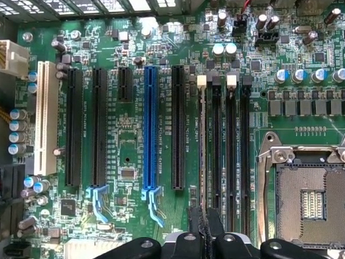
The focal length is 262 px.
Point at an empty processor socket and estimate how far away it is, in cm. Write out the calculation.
Pixel: (313, 198)
Endpoints: (313, 163), (313, 246)
Apparent size = 246 − 163 = 83 px
Actual size ≈ 5.8 cm
Depth = focal length × actual size / apparent size = 262 × 5.8 / 83 = 18.3 cm
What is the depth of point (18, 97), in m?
0.212
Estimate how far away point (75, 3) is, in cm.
19.0
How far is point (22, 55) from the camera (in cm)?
20.5
